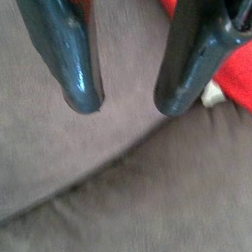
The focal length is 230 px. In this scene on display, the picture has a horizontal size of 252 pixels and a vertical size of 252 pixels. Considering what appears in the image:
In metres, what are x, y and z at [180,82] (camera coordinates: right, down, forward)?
(0.017, -0.014, 0.074)

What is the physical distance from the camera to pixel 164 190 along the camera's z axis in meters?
0.230

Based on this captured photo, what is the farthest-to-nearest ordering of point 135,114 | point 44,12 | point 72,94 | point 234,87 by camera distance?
point 135,114
point 234,87
point 72,94
point 44,12

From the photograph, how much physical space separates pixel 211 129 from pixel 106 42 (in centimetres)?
13.3

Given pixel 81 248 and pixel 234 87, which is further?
pixel 81 248

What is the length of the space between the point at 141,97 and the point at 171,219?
0.122 m

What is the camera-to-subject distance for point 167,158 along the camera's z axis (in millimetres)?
240

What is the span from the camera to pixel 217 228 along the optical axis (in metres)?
0.220

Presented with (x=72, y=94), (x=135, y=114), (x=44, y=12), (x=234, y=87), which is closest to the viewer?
(x=44, y=12)

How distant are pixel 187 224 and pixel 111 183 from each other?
88mm

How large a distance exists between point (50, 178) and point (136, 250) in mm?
118

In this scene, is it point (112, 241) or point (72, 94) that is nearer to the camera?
point (72, 94)

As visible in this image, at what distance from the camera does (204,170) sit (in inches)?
8.78

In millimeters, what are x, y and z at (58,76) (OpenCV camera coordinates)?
(-20, -14, 67)

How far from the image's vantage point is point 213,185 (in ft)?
0.719

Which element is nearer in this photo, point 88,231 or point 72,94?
point 72,94

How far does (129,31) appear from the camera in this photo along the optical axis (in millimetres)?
191

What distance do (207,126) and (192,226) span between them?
3.89 inches

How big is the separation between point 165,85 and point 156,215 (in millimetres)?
176

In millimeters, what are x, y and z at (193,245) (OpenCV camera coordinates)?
(65, 115, 225)

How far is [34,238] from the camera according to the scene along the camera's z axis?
27.7cm

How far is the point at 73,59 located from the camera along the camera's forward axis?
6.1cm

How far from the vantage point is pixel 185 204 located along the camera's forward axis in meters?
0.223
